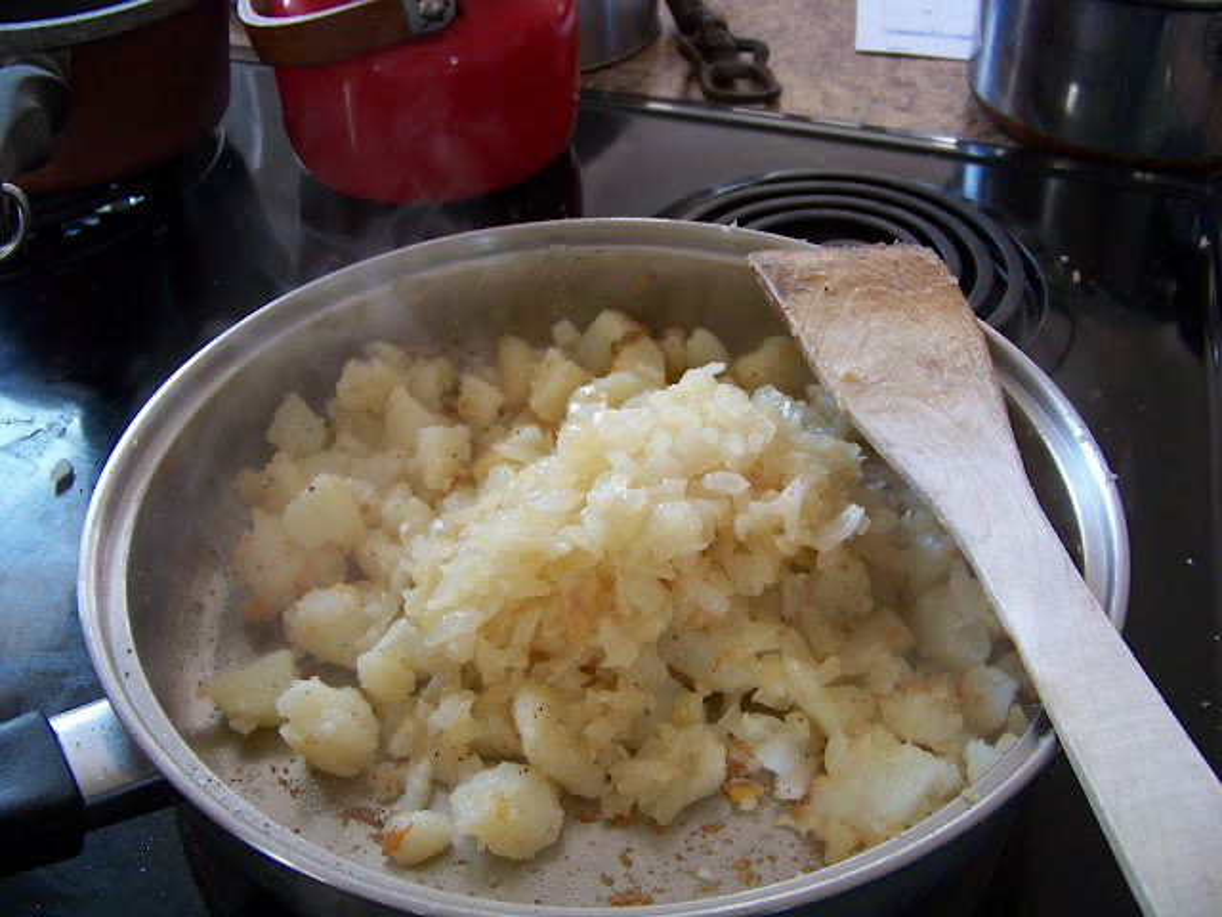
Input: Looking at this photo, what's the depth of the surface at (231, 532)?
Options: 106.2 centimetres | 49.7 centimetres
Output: 49.7 centimetres
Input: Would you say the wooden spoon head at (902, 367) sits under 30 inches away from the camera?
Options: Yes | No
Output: Yes
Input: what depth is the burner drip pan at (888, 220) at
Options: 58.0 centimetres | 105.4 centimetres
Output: 58.0 centimetres
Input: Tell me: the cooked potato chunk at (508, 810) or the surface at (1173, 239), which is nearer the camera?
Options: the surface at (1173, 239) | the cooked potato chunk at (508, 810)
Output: the cooked potato chunk at (508, 810)
